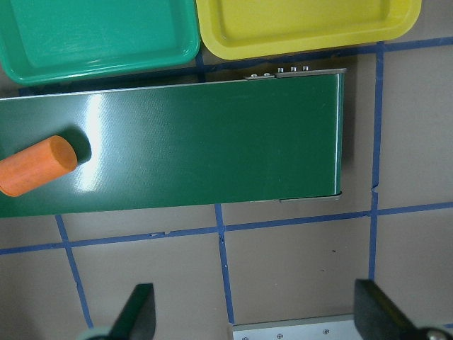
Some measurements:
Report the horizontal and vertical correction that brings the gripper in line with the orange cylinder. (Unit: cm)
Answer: Left: 21.5 centimeters, up: 4.6 centimeters
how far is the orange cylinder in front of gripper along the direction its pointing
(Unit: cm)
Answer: 22.3 centimeters
